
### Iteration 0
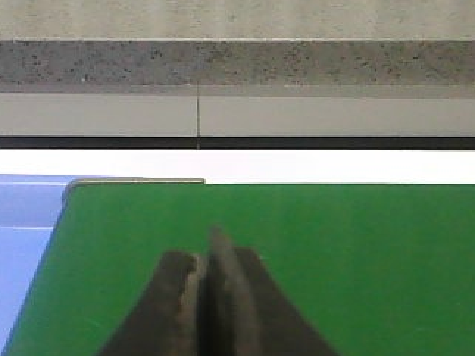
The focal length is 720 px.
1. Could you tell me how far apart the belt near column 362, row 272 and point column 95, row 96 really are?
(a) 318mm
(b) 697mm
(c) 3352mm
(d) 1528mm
a
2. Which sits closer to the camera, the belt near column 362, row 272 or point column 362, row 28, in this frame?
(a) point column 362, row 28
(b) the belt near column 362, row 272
b
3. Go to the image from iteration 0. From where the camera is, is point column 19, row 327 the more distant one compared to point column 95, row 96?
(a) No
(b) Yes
a

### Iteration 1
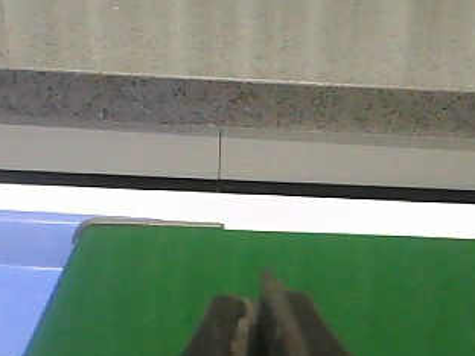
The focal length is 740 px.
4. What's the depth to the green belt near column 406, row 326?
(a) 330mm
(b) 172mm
a
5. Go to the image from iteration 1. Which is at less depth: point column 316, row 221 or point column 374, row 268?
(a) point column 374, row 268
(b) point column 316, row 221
a
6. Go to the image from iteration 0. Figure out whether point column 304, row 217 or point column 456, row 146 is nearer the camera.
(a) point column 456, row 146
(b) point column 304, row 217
b
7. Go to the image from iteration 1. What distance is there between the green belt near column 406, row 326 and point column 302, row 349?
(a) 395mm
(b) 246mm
b
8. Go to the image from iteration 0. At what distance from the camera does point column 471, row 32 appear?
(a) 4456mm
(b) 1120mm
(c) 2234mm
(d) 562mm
d
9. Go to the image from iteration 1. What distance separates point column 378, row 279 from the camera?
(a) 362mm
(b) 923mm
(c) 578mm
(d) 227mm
a
